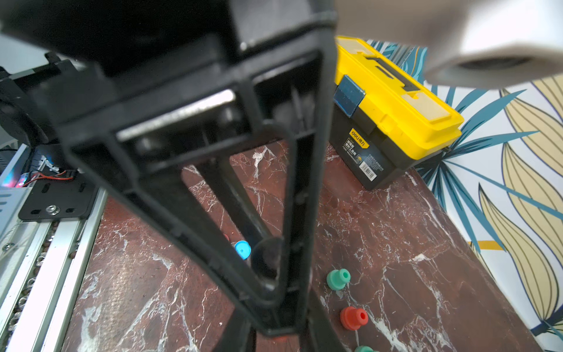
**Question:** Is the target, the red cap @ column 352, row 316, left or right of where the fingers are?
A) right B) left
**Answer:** A

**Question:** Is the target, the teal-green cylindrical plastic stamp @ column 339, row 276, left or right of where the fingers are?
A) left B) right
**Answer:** B

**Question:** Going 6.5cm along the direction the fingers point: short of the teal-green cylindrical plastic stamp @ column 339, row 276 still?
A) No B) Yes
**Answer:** B

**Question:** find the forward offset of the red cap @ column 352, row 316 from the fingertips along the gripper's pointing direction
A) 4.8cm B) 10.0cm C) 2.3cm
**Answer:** B

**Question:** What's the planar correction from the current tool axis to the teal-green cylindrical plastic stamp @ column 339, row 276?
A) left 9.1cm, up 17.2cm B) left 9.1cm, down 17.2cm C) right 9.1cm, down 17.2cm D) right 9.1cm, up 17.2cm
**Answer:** C

